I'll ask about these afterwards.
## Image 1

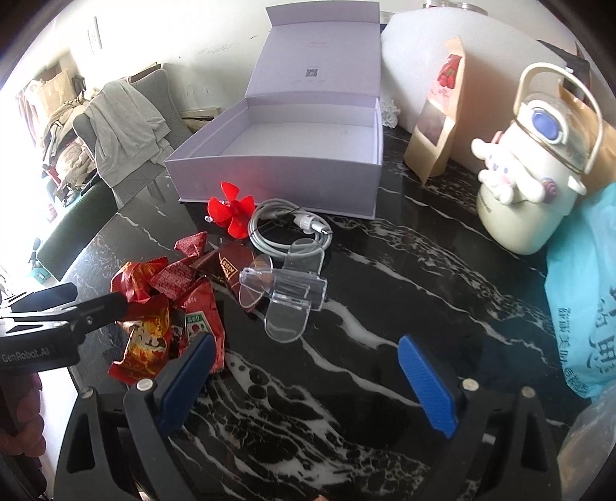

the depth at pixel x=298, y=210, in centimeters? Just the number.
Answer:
20.3
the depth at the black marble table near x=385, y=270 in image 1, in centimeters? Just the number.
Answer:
18.0
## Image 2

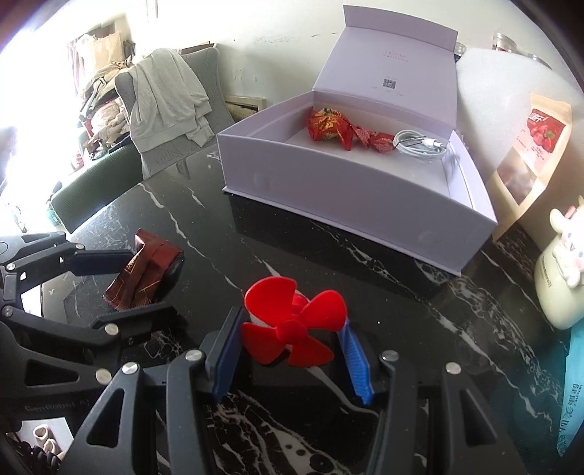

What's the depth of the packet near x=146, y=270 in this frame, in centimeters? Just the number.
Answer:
12.8
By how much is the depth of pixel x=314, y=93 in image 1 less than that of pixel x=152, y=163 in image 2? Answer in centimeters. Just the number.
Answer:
35.0
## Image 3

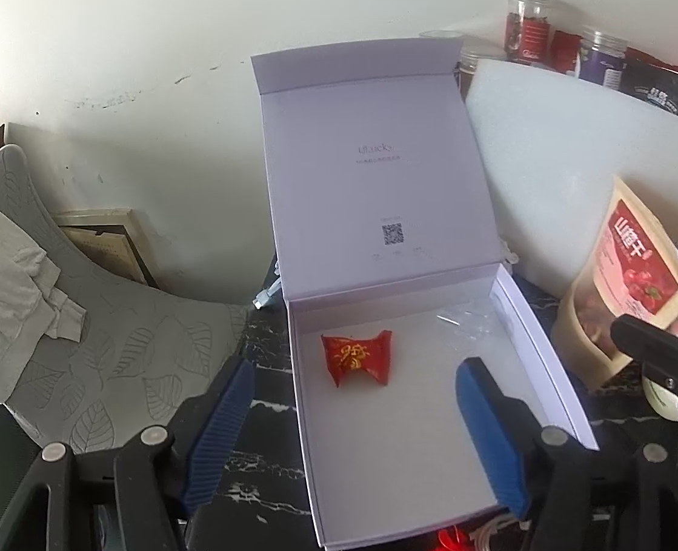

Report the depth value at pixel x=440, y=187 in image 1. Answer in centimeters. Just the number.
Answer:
23.8
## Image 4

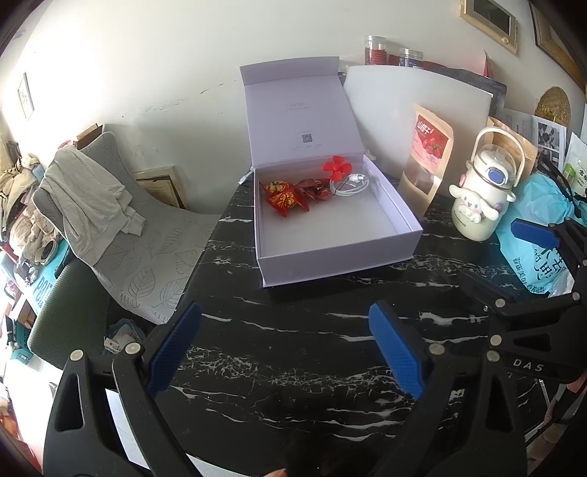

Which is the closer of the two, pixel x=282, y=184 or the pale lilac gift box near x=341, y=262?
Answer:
pale lilac gift box near x=341, y=262
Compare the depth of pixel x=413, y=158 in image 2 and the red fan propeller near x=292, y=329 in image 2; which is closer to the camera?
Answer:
red fan propeller near x=292, y=329 in image 2
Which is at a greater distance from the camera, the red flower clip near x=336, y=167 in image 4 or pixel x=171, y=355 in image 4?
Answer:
red flower clip near x=336, y=167 in image 4
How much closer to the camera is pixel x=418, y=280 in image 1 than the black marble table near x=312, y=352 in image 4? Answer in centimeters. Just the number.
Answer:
5.7
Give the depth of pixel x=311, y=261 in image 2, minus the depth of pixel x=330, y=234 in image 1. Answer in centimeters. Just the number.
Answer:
-3.2
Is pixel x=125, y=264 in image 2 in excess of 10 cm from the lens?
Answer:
Yes
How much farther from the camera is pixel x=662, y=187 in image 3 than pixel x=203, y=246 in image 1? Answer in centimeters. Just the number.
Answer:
5.2
